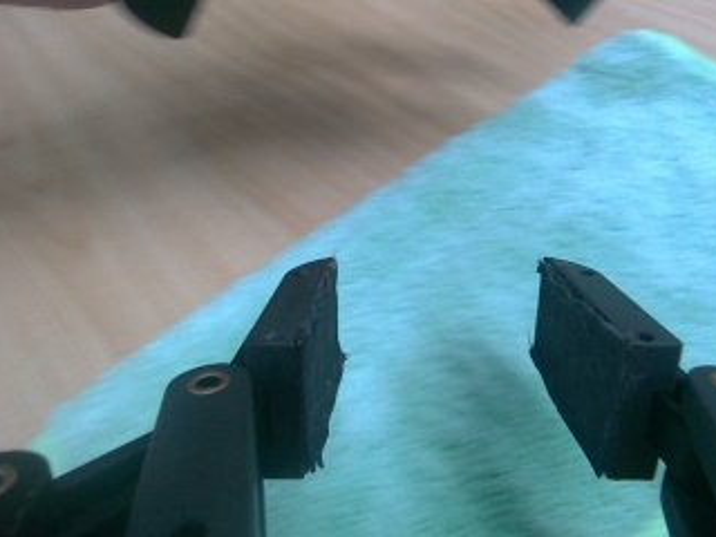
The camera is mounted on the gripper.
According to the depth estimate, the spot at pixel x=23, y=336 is 6.2 inches from the camera.
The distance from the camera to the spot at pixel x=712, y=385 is 2.3 inches.
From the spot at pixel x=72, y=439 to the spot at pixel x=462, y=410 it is 4.1 inches.
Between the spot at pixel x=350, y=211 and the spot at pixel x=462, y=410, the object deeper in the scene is the spot at pixel x=350, y=211.
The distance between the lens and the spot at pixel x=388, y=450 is 4.8 inches.
